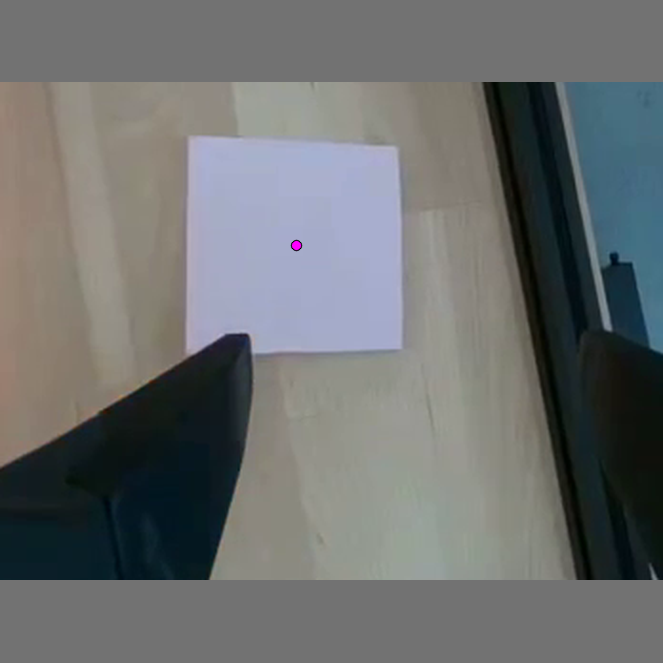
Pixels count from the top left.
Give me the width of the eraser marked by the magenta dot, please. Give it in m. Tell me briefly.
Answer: It's about 0.078 m across.
